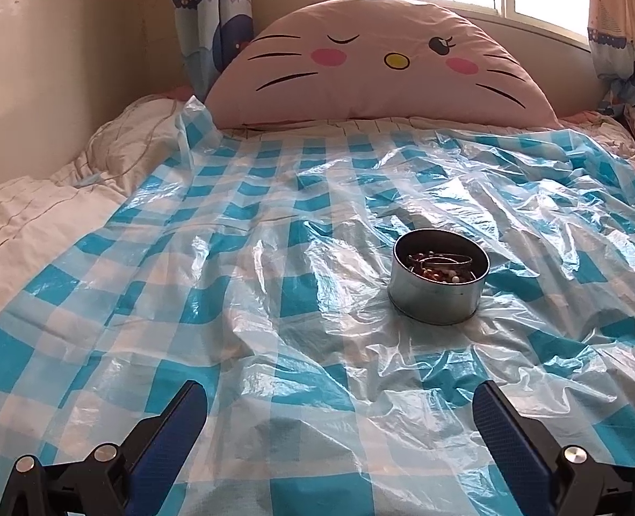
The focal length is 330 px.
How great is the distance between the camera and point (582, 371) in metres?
0.19

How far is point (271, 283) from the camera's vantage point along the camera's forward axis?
33.5cm

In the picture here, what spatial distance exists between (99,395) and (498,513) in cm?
28.4

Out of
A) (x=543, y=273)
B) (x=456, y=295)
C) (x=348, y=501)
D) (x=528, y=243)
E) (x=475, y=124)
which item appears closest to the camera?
(x=348, y=501)

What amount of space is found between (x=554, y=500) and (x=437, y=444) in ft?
0.49

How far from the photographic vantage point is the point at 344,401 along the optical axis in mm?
214

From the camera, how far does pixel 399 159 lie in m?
0.66

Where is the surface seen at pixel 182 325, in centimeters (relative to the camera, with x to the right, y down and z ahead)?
(-13.2, 6.3, 29.9)

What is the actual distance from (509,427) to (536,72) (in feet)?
4.73

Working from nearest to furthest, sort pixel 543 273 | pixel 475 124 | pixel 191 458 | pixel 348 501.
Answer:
1. pixel 348 501
2. pixel 191 458
3. pixel 543 273
4. pixel 475 124

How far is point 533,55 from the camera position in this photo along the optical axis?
0.92m

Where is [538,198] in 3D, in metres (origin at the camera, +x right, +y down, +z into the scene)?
(0.369, -0.110, 0.464)

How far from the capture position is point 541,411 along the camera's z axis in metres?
0.17

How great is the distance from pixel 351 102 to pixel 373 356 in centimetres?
83.9

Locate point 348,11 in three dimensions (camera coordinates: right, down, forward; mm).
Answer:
(79, -763, 806)

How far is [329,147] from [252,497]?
774 mm

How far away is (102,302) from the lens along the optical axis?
0.976ft

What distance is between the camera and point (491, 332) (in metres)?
0.27

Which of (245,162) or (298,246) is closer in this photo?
(298,246)

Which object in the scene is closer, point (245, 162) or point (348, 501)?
point (348, 501)

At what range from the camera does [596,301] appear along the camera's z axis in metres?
0.26

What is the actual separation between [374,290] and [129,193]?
1.765 feet

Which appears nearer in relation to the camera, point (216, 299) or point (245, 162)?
point (216, 299)
